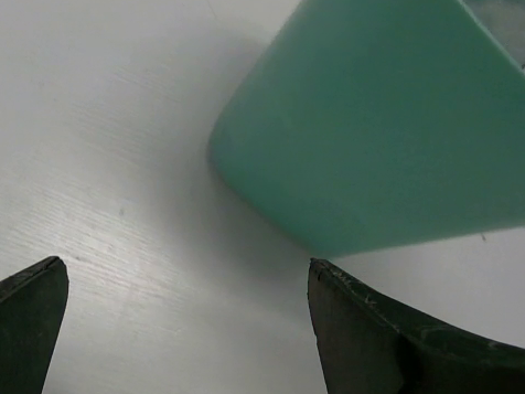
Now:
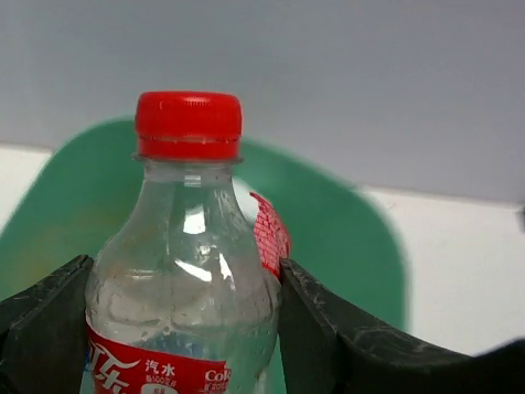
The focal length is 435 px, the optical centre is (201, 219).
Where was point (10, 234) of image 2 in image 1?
out of view
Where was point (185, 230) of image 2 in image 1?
out of view
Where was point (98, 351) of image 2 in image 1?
moved
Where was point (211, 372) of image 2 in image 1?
moved
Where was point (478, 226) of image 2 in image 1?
out of view
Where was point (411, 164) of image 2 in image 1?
out of view
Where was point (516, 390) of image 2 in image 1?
on the gripper
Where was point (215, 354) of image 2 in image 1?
moved
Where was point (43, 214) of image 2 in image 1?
out of view
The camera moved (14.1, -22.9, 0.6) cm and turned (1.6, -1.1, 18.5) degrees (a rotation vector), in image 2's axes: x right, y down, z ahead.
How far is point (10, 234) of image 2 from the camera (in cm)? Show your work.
Same point in image 1: out of view, so can't triangulate
Depth ≈ 19.9 cm
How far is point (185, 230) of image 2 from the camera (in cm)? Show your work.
Same point in image 1: out of view, so can't triangulate
Depth ≈ 11.5 cm
